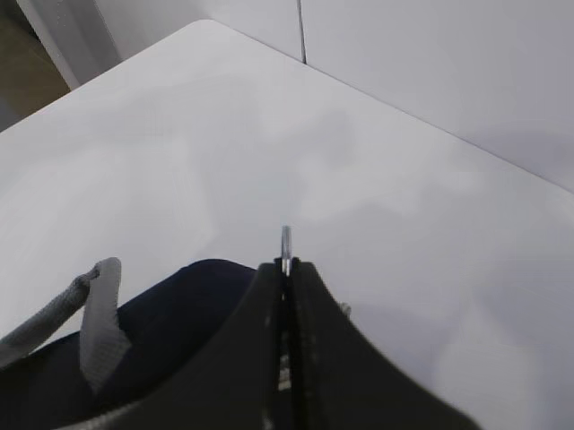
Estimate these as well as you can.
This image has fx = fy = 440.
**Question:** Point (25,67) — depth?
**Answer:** 206.7 cm

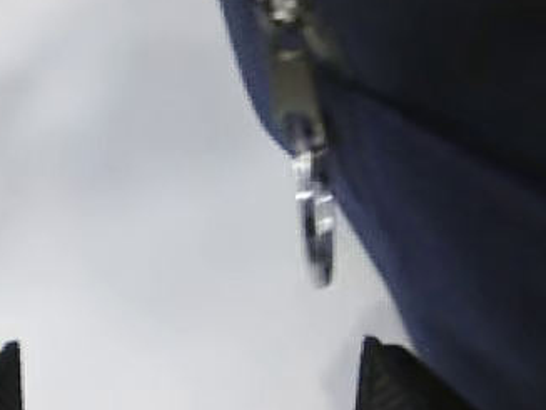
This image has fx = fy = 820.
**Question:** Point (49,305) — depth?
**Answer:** 23.8 cm

